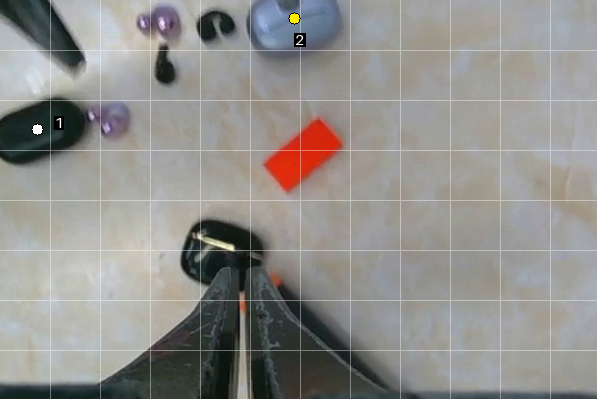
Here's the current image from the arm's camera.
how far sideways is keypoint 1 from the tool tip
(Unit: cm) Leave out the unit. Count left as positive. 14.7
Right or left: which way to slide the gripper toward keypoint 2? right
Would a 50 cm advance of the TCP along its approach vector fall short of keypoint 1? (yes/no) No
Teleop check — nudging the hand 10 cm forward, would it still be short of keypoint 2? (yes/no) Yes
